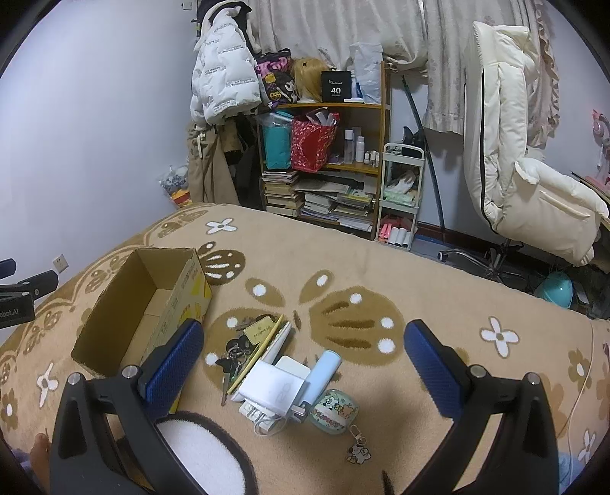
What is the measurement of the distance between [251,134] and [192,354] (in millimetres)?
1480

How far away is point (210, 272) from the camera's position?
466mm

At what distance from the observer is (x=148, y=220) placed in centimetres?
125.9

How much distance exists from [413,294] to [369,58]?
1.00m

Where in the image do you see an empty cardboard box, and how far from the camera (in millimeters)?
(145,305), 377 millimeters

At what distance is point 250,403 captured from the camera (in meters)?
0.23

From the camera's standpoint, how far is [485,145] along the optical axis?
0.47 meters

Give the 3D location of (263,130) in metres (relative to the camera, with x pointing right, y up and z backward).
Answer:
(-0.215, 0.658, -1.122)

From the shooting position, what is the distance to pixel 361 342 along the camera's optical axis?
1.082 feet

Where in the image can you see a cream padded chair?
[526, 168]

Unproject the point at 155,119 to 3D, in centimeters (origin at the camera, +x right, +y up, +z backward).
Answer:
(-91.6, 82.6, -106.6)

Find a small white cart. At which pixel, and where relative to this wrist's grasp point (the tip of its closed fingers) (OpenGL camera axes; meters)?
(400,198), offset (0.453, 0.293, -0.889)

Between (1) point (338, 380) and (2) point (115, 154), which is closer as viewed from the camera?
(1) point (338, 380)

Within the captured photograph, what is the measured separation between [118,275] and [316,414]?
37.1cm

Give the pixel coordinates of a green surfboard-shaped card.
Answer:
(249, 362)

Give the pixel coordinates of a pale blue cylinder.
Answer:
(322,375)

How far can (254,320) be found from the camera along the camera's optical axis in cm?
37.7

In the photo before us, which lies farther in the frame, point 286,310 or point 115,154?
point 115,154

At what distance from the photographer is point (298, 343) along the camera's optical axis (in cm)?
34.0

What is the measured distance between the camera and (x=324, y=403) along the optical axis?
24.1 centimetres

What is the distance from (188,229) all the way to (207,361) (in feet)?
1.43

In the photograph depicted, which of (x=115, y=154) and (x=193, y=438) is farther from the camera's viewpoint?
(x=115, y=154)

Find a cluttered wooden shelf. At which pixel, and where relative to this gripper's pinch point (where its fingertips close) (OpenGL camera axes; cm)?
(324, 160), offset (9.8, 48.2, -93.9)
